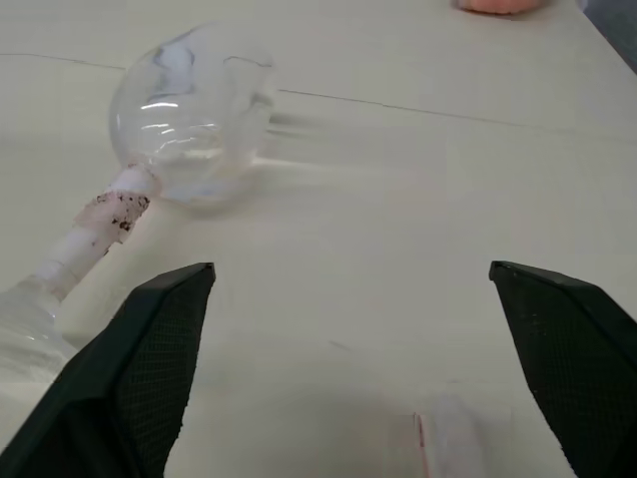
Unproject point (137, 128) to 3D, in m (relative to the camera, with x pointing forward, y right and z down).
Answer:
(0.178, -0.083, -0.050)

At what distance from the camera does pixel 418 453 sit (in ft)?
0.428

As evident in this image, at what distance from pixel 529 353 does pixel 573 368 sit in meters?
0.015

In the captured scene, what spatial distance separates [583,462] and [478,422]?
2.66 inches

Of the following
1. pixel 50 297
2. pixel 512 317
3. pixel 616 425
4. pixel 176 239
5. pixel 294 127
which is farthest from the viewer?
pixel 294 127

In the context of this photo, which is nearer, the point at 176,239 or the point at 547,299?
the point at 547,299

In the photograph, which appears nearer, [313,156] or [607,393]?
[607,393]

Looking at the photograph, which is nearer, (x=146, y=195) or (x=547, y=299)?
(x=547, y=299)

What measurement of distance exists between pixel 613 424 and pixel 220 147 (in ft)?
0.593

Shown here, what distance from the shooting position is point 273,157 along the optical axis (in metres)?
0.240

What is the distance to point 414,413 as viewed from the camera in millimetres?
138

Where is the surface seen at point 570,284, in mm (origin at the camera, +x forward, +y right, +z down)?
(77, 50, 9)

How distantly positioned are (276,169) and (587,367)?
191 mm

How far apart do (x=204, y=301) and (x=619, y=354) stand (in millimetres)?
82

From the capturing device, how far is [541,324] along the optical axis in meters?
0.082

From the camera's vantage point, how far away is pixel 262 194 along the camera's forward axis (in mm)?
218

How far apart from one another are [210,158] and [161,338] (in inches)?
5.52

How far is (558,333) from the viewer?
7.6 cm

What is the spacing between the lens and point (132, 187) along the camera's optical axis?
16.4 centimetres

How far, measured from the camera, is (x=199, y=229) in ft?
0.641

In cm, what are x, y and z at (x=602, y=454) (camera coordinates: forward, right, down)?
(6.5, 4.7, 3.6)

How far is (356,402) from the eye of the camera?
0.452ft

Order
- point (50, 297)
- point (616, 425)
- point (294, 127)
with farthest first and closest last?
1. point (294, 127)
2. point (50, 297)
3. point (616, 425)
